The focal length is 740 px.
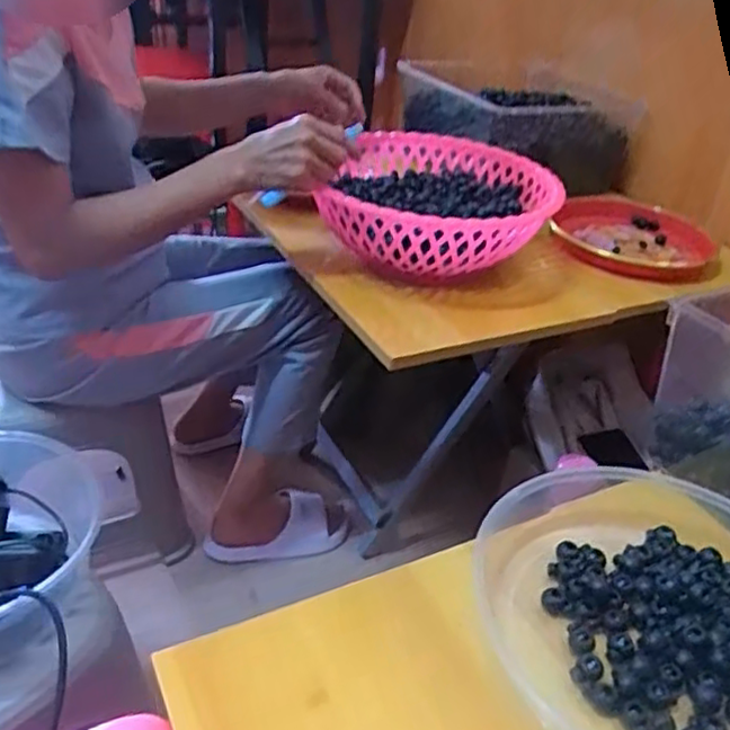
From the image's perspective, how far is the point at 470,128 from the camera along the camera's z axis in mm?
1073

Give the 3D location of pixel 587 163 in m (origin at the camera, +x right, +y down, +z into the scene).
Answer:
(0.354, -0.320, 1.175)

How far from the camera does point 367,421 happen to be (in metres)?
1.328

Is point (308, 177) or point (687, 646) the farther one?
point (308, 177)

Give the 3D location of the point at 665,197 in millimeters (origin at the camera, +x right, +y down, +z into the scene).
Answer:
(471, -262, 1157)

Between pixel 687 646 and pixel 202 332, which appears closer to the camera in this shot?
pixel 687 646

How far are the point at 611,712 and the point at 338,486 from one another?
2.939 feet

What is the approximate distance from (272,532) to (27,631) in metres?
0.534

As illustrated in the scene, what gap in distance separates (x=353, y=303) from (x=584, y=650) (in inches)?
19.83

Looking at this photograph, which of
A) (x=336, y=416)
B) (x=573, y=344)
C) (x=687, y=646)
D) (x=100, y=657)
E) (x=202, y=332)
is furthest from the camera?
(x=336, y=416)

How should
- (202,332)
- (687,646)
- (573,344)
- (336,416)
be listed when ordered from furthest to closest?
(336,416)
(573,344)
(202,332)
(687,646)

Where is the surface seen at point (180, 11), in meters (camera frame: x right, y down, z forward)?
(-0.646, -1.239, 2.589)

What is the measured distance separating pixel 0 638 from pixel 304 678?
0.353m

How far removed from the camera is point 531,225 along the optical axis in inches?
31.77

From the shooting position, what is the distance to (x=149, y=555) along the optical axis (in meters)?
1.101

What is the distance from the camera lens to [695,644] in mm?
439

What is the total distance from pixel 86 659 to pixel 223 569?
0.470 meters

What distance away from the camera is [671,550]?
0.510 meters

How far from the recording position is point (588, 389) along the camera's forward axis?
1165 mm

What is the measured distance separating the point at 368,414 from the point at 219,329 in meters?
0.435

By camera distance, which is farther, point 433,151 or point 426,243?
point 433,151

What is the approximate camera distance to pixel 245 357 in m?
1.015

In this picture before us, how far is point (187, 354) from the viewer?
3.108ft
